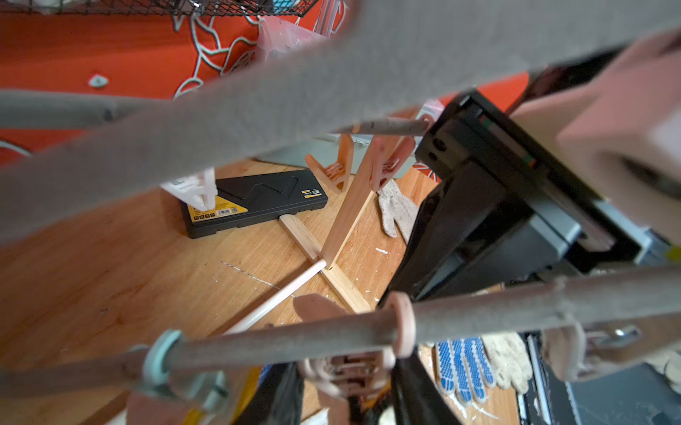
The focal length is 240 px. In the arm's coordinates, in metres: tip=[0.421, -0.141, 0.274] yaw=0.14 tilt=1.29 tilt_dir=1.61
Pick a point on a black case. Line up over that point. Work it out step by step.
Black case: pixel (254, 199)
Where the gripper would land: (344, 340)
Gap right in the image ≈ -0.091 m
Gap up in the image ≈ 0.274 m
Image right, in the arm's axes = (cos(yaw), sin(yaw)) = (cos(0.14), sin(0.14)) = (0.990, 0.140)
Image up, in the arm's axes = (-sin(yaw), cos(yaw)) = (-0.140, 0.990)
Move = gap right × image right + gap up × image up = -0.091 × (0.990, 0.140) + 0.274 × (-0.140, 0.990) = (-0.128, 0.259) m
New position = tip + move = (0.421, -0.141) + (-0.128, 0.259) = (0.293, 0.118) m
Length of the move = √((-0.128)² + 0.259²) = 0.289 m
Lined up before moving (within 0.02 m)? 0.289 ≥ 0.02, so no
